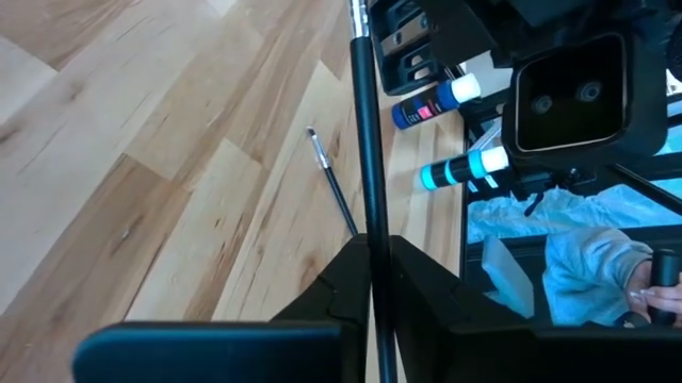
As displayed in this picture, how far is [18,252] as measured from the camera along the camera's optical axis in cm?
14.7

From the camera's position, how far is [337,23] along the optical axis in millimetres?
379

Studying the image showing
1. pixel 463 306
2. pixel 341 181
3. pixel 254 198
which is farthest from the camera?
pixel 341 181

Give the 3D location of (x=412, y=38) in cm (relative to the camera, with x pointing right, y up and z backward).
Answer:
(3.7, 8.2, -18.2)

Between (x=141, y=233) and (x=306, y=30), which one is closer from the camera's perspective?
(x=141, y=233)

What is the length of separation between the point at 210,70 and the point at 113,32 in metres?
0.059

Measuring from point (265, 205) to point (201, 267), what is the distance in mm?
64

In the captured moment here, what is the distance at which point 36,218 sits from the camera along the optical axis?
154 mm

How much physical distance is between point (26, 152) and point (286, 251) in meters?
0.157

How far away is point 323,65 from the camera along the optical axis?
343 mm

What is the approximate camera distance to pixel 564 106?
0.144 metres

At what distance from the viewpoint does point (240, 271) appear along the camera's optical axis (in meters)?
0.225

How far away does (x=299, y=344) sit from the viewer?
0.114 feet

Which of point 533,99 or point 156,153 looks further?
point 156,153

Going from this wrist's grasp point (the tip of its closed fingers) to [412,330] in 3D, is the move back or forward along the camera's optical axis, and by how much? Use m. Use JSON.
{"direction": "back", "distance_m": 0.037}

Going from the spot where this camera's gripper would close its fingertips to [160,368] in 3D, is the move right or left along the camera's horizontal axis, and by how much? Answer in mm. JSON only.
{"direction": "left", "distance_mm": 29}

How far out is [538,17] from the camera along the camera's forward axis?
0.115 m

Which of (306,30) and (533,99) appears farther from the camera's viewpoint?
(306,30)

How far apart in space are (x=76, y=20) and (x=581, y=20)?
240 mm

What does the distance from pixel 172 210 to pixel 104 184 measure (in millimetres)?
36

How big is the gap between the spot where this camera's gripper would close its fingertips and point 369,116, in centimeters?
4.5

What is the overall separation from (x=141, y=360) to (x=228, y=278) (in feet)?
0.632

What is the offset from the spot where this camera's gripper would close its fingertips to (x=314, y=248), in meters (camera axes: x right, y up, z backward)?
(-0.033, -0.025, -0.171)

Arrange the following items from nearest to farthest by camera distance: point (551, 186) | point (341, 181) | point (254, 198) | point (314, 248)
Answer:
point (254, 198), point (314, 248), point (341, 181), point (551, 186)

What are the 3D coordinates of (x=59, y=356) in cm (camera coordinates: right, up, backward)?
(-12.4, -7.1, -14.9)

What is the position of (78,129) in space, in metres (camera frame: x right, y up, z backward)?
(-0.134, 0.033, -0.173)

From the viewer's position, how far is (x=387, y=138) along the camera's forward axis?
0.406 meters
